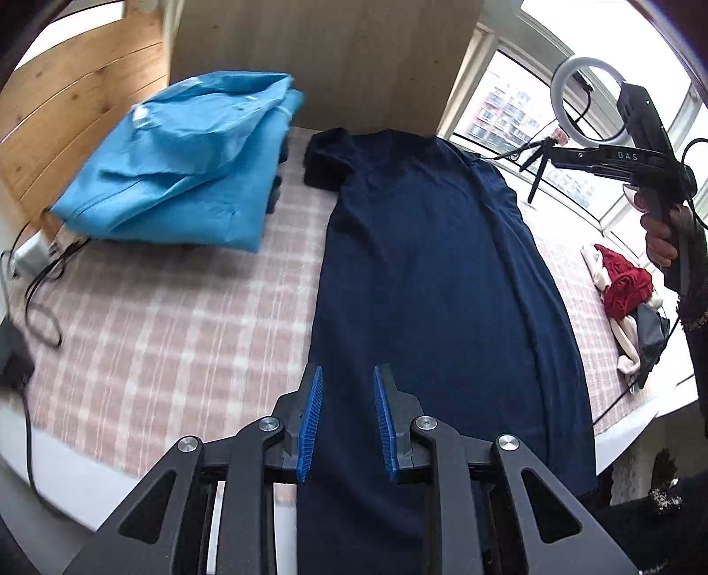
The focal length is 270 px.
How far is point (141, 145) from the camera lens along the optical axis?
0.528ft

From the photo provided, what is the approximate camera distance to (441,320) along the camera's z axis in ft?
0.875

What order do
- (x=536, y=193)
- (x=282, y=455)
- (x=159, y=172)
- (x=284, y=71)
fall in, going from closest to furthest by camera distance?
(x=282, y=455) → (x=159, y=172) → (x=284, y=71) → (x=536, y=193)

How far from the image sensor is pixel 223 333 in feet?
0.687

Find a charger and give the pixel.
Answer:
(36, 266)

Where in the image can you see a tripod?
[580,102]

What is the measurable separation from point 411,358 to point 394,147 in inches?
14.84

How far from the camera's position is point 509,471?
0.164ft

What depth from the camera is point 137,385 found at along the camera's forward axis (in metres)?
0.163

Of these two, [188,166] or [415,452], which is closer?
[415,452]

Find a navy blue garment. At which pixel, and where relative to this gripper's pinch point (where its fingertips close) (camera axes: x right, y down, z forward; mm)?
(425, 283), offset (80, -51, 155)

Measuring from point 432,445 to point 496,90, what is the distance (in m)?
0.814

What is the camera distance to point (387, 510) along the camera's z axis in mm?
163

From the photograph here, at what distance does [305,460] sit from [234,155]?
0.233m

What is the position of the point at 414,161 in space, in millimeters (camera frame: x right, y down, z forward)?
(108, -238, 418)

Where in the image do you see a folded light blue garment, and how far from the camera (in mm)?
(177, 164), 168 mm

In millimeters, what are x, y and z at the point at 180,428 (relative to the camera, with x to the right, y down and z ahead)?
(-127, 96, 157)

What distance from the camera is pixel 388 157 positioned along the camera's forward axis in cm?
40.1

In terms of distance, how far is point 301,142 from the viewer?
40.3 centimetres

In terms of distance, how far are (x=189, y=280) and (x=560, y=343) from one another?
46.3cm

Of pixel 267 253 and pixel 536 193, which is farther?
pixel 536 193
